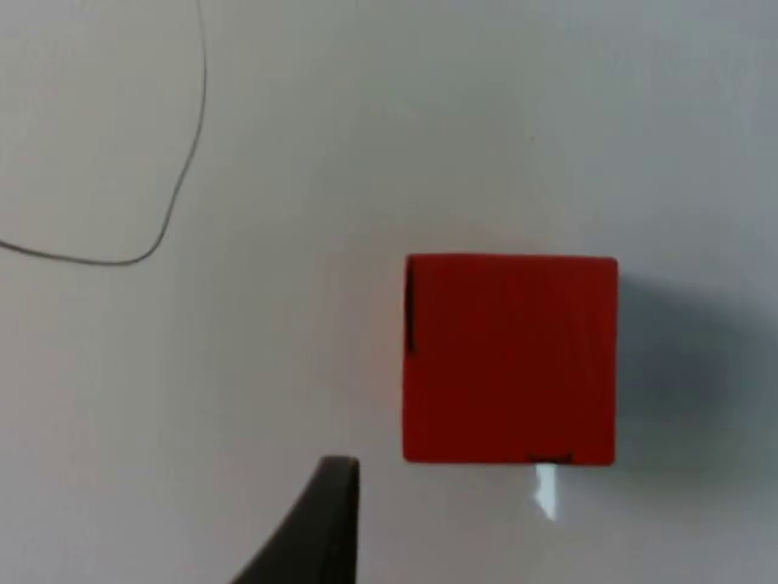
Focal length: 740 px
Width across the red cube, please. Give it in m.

0.048 m

